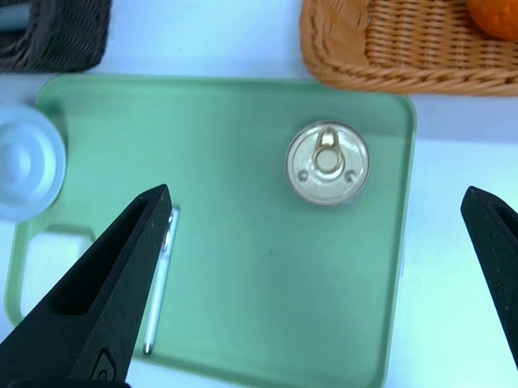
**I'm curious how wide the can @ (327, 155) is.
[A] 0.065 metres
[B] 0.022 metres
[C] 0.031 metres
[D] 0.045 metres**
A

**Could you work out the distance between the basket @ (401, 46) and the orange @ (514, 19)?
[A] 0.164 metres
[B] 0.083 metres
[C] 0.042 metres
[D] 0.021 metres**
B

